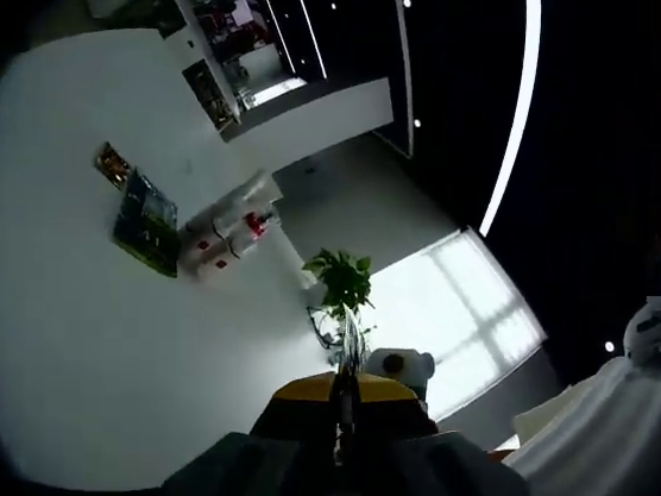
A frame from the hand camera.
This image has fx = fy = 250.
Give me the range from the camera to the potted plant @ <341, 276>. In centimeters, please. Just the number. 122.2
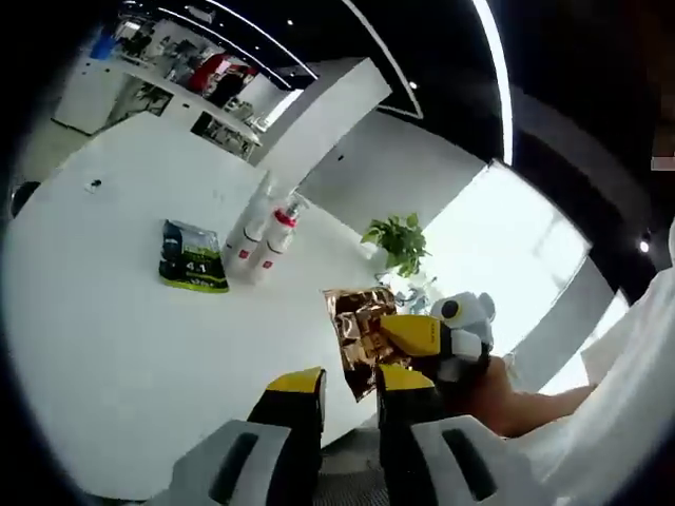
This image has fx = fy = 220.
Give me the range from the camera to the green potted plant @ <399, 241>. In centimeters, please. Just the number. 113.6
